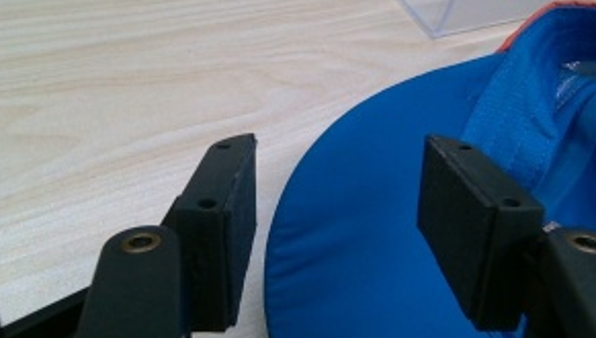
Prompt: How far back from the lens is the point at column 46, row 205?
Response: roughly 15.6 cm

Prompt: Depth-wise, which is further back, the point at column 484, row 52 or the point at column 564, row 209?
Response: the point at column 484, row 52

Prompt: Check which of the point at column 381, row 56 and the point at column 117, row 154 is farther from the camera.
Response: the point at column 381, row 56

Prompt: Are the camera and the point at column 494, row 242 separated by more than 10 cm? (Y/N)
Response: N

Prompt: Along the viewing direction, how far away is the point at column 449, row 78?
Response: roughly 15.3 cm

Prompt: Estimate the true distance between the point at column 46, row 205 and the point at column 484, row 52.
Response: roughly 21.9 cm

